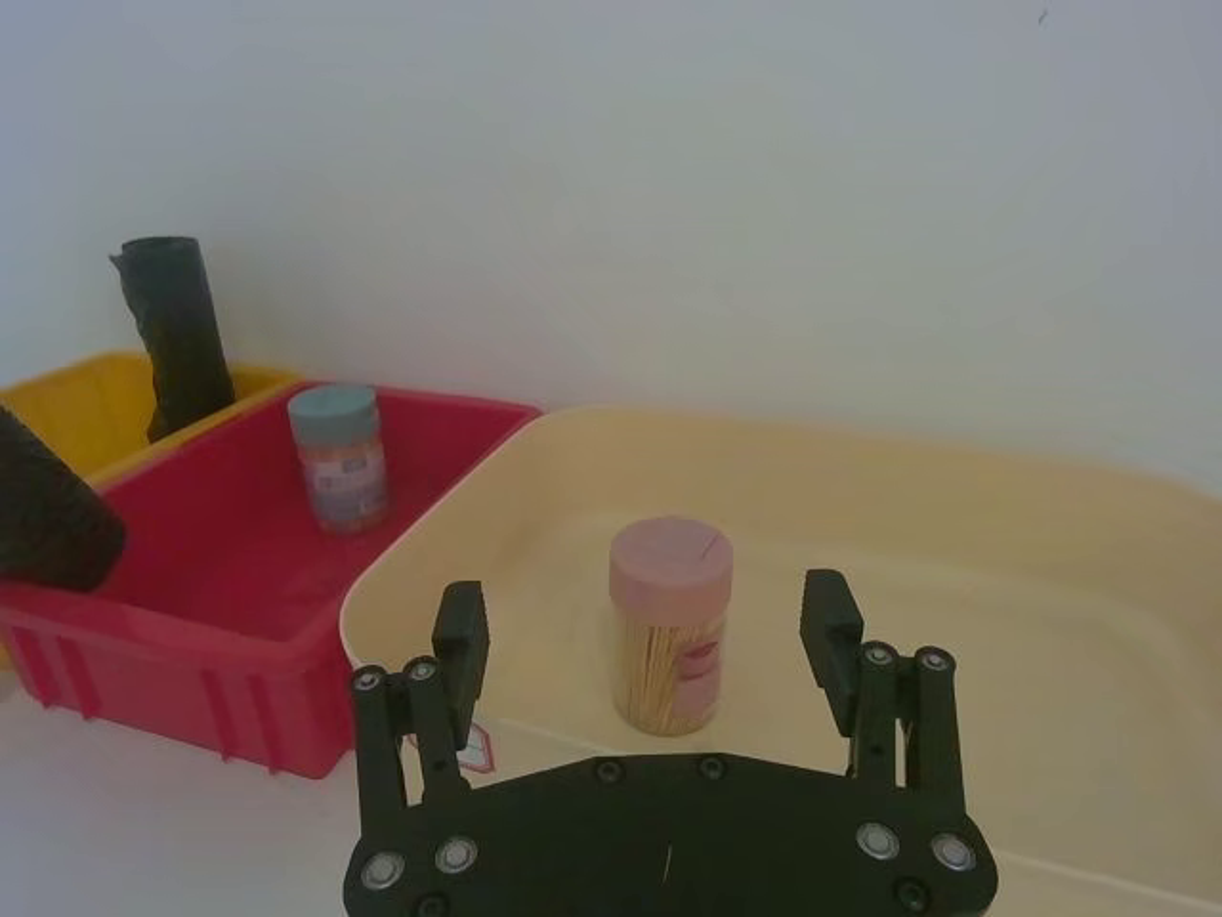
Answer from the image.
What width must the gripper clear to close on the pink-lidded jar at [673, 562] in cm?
4.3

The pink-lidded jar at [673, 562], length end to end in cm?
9.2

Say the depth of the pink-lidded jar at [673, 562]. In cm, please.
29.6

